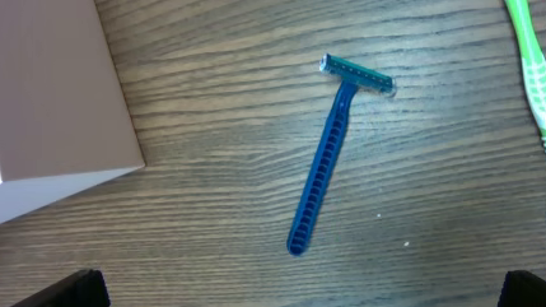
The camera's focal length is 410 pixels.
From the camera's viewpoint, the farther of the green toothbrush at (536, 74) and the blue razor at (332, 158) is the blue razor.
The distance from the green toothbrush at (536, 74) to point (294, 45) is 0.13 meters.
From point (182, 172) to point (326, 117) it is 0.10 meters.
